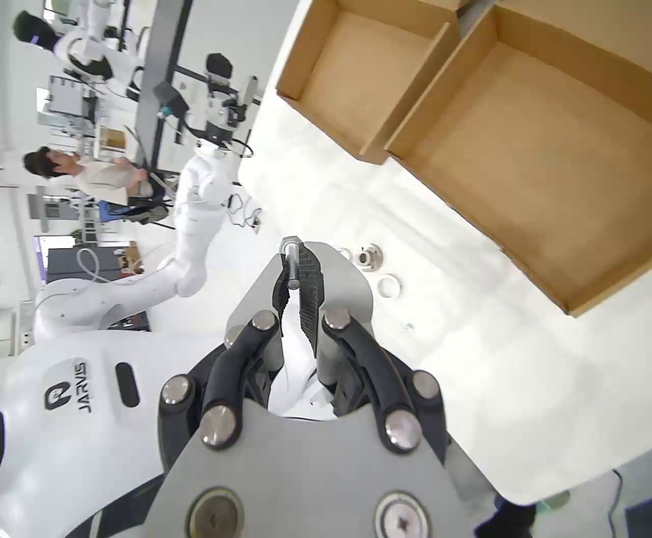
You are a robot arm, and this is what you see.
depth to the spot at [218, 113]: 46.1cm.
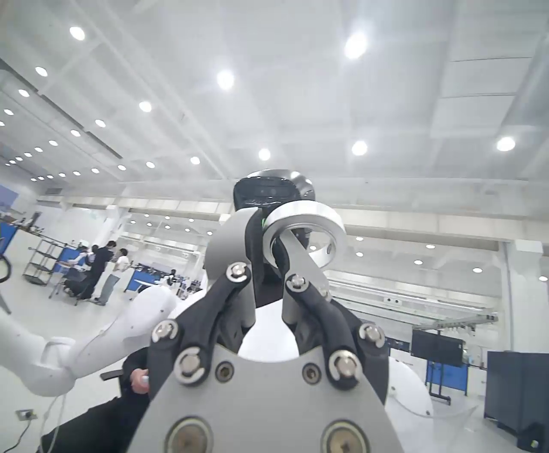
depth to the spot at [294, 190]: 36.3cm.
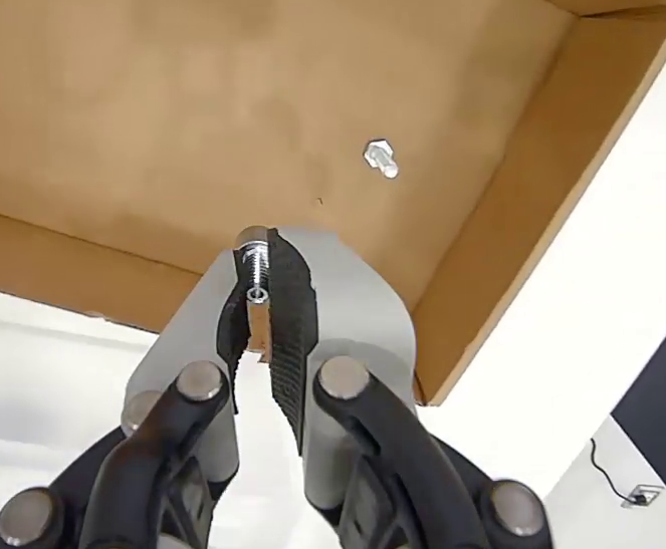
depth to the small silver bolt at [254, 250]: 12.6cm.
